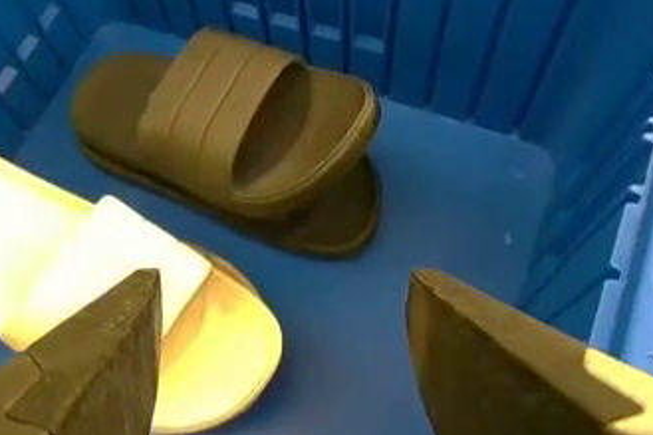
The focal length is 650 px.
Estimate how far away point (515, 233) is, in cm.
40.8
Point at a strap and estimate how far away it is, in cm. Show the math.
Pixel: (207, 96)
Edges: (171, 182), (247, 40)
Apparent span = √((247 − 171)² + (182 − 40)²) = 161 px
Actual span ≈ 9.2 cm
Depth = focal length × actual span / apparent span = 650 × 9.2 / 161 = 37.1 cm
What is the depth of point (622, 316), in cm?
20.8
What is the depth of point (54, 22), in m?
0.508
